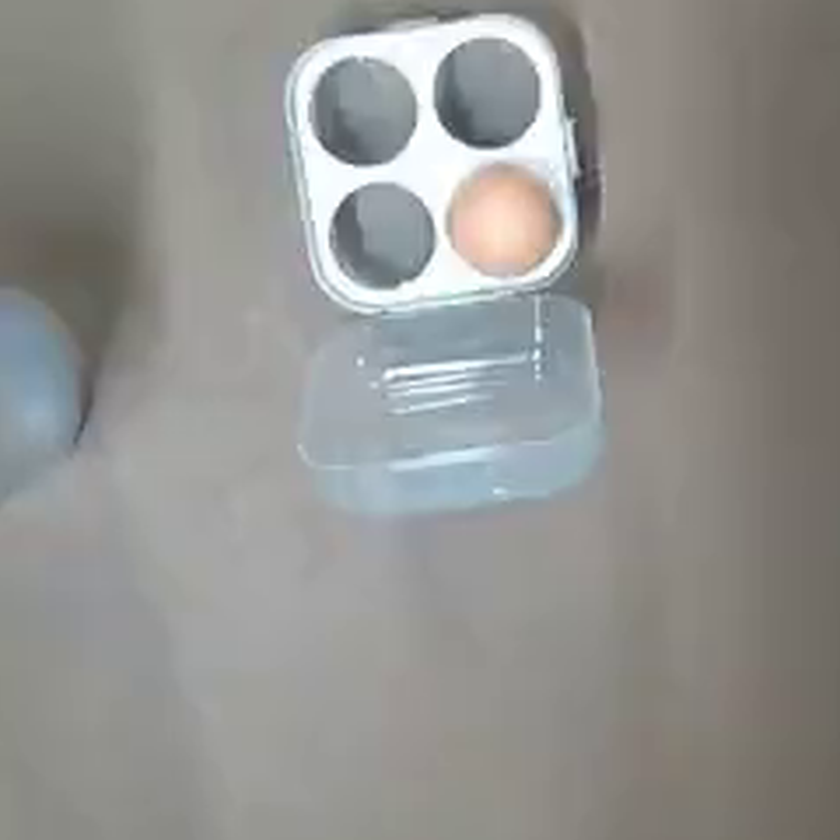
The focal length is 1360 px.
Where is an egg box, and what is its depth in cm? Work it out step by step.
Pixel: (460, 400)
Opposite edges: (317, 277), (575, 251)
Span in pixels = √((575 - 317)² + (277 - 251)²) = 259 px
True span ≈ 10.0 cm
Distance from the camera = focal length · true span / span in pixels = 1360 · 10.0 / 259 = 52.5 cm
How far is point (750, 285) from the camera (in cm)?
54.5
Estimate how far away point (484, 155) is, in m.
0.511
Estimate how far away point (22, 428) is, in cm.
50.8
